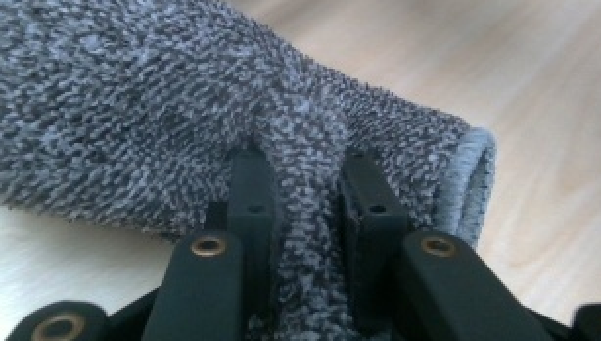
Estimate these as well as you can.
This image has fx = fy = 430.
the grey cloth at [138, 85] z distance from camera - 8.2 cm.
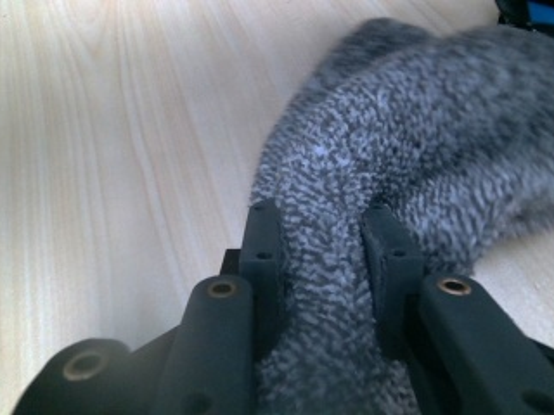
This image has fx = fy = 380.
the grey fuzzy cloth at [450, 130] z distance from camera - 8.9 cm.
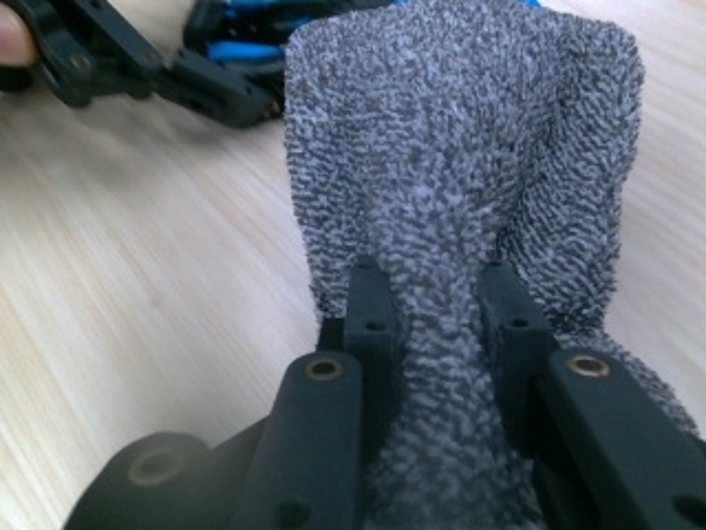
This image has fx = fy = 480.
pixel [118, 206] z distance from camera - 20.5 cm.
